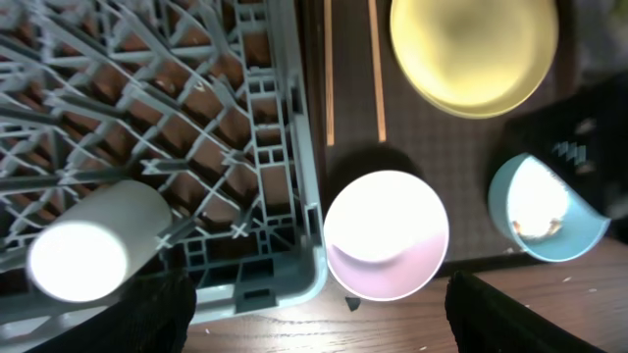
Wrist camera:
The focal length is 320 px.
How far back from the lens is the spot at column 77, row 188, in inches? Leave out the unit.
11.3

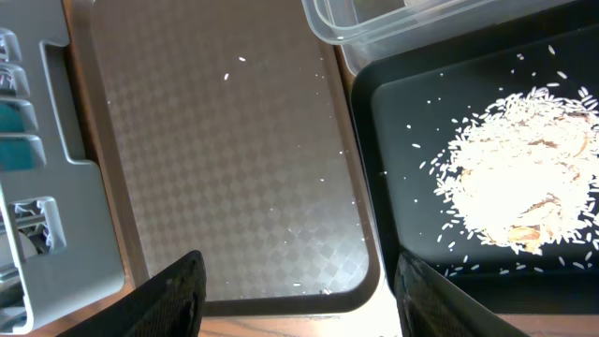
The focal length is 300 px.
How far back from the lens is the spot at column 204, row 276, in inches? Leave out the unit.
3.8

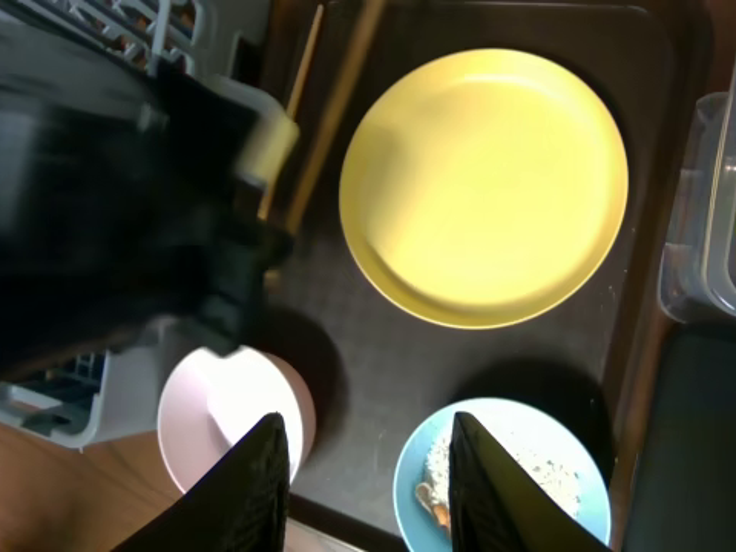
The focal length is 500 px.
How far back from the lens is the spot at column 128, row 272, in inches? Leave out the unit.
7.7

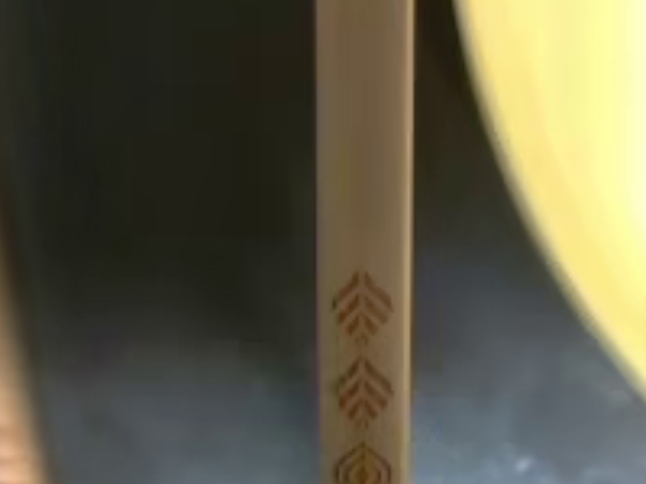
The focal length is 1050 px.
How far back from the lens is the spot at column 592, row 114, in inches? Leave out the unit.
5.3

